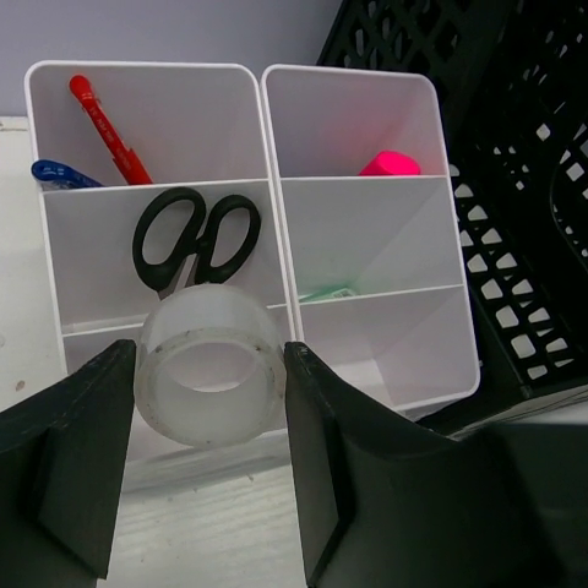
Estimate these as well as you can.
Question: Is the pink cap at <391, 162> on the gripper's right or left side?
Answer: right

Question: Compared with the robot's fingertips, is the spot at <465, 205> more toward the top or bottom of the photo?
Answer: top

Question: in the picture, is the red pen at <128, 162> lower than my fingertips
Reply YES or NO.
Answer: NO

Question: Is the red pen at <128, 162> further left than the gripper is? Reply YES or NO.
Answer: YES

